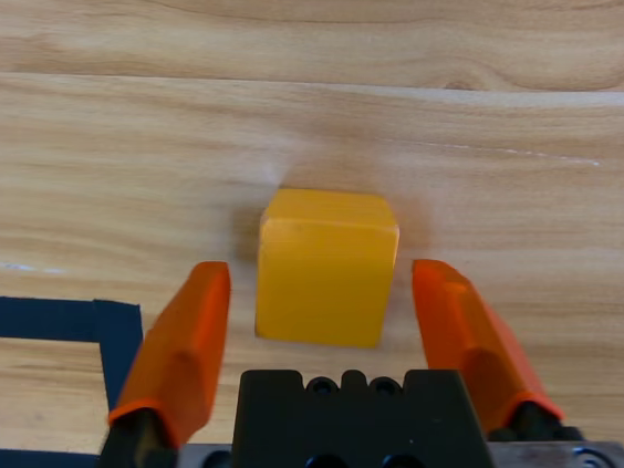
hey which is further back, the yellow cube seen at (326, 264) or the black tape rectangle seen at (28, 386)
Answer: the black tape rectangle
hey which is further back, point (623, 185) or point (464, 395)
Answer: point (623, 185)
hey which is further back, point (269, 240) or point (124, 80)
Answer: point (124, 80)
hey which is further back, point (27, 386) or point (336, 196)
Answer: point (27, 386)
